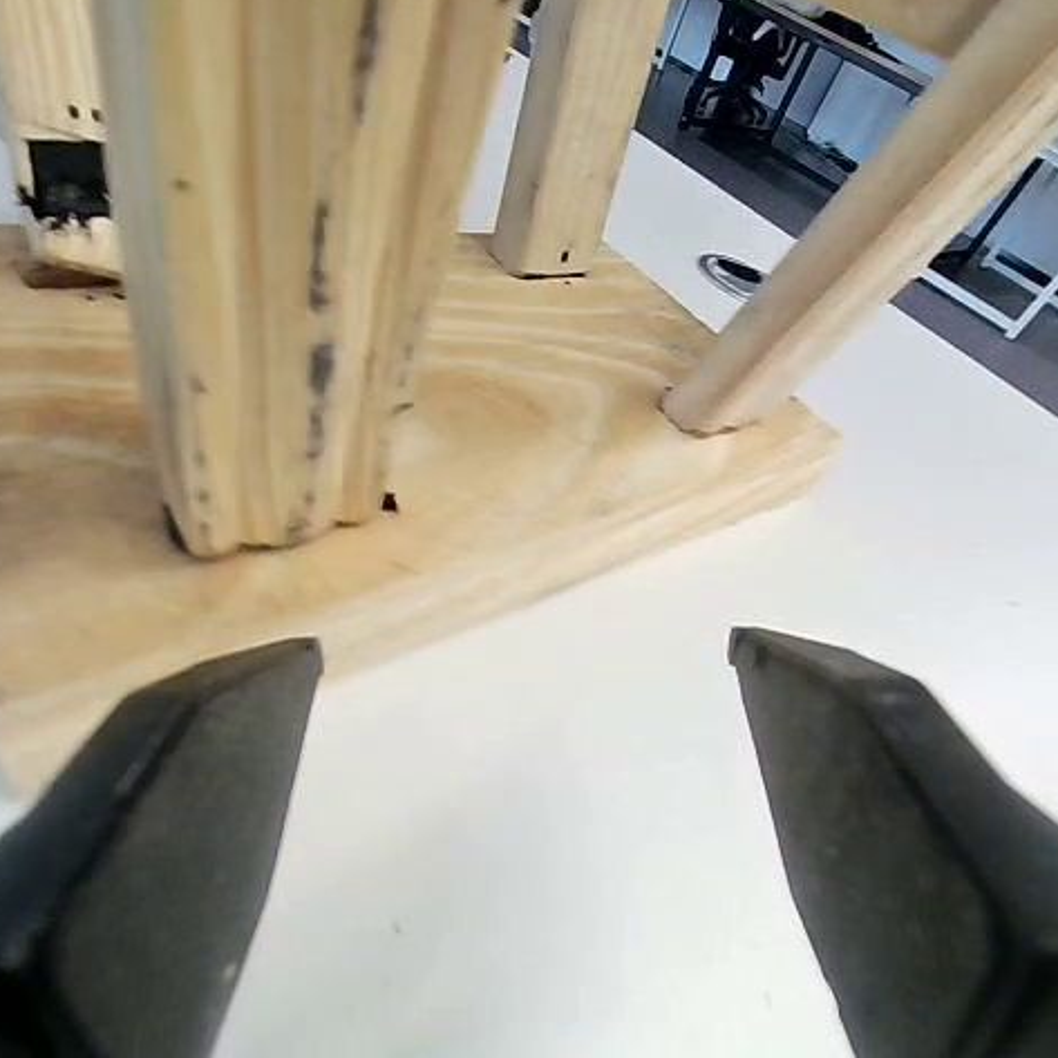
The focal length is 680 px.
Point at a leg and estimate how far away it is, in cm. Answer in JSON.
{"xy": [1056, 41], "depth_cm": 13.1}
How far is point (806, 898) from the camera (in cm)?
8.1
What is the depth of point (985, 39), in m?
0.138
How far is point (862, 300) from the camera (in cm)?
18.1
